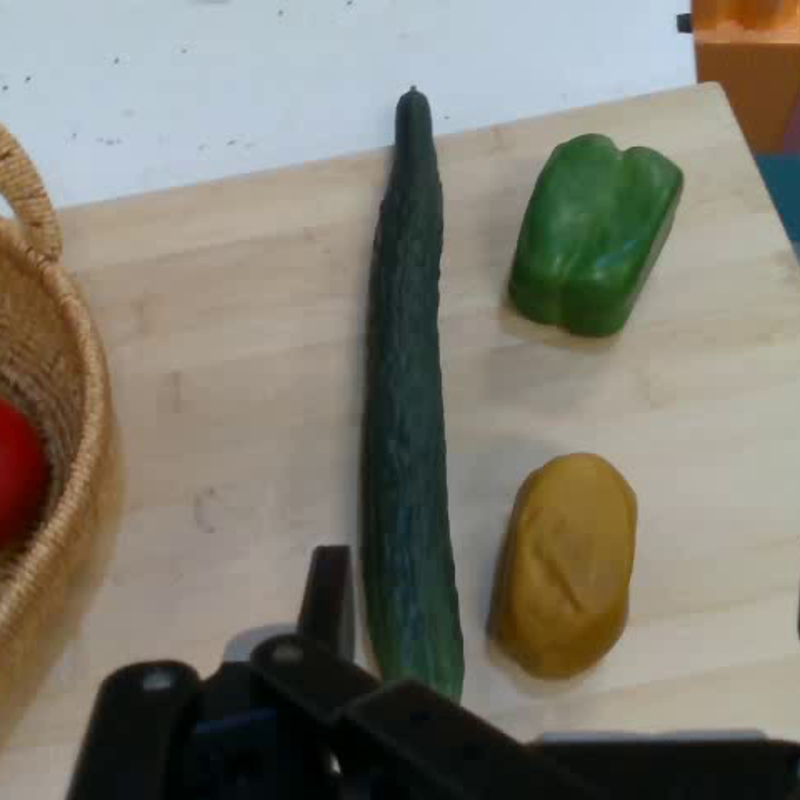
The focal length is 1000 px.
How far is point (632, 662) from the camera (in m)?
0.428
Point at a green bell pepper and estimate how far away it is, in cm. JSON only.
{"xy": [595, 230], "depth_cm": 45.3}
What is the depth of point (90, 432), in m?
0.424
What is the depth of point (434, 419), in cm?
45.1
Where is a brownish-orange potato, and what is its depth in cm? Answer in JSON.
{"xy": [567, 565], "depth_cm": 39.2}
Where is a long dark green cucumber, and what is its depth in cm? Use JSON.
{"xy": [409, 402], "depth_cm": 45.0}
